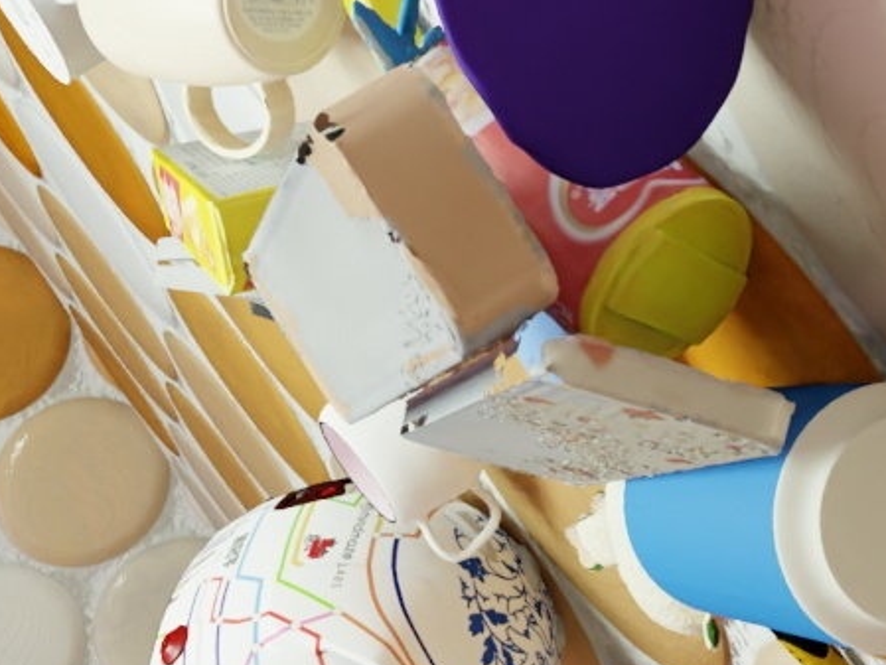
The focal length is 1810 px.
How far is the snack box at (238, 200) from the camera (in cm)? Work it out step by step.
Endpoints: (307, 125), (219, 292)
Real size ≈ 8.5 cm
Size in the image = √((307 - 219)² + (292 - 125)²) = 189 px
Depth = focal length × real size / size in the image = 1810 × 8.5 / 189 = 81.4 cm
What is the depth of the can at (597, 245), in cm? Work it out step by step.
Endpoints: (414, 62), (751, 231)
Real size ≈ 12.6 cm
Size in the image = √((751 - 414)² + (231 - 62)²) = 377 px
Depth = focal length × real size / size in the image = 1810 × 12.6 / 377 = 60.5 cm
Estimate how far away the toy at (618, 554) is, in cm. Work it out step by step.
Endpoints: (602, 488), (713, 648)
Real size ≈ 8.5 cm
Size in the image = √((713 - 602)² + (648 - 488)²) = 195 px
Depth = focal length × real size / size in the image = 1810 × 8.5 / 195 = 78.9 cm
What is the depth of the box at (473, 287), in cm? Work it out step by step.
Endpoints: (358, 88), (766, 458)
Real size ≈ 16.7 cm
Size in the image = √((766 - 358)² + (458 - 88)²) = 551 px
Depth = focal length × real size / size in the image = 1810 × 16.7 / 551 = 54.9 cm
